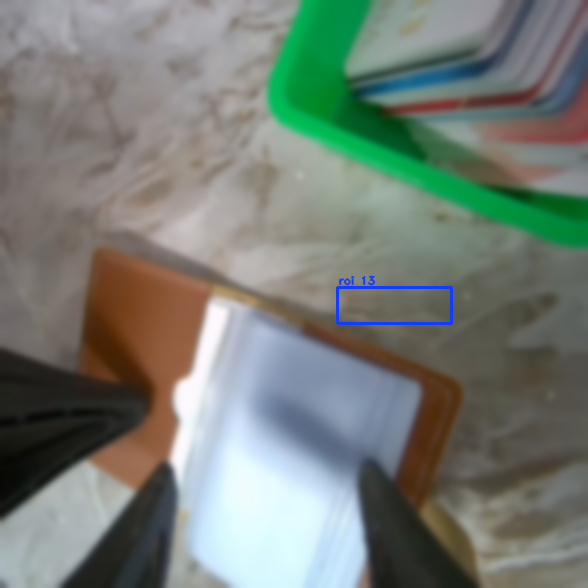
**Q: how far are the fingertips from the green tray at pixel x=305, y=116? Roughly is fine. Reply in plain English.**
The green tray at pixel x=305, y=116 is 0.10 meters away.

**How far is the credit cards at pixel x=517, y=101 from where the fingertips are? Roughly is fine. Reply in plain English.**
It's 0.11 meters.

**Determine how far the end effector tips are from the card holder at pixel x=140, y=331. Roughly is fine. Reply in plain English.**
Estimated at 0.09 meters.

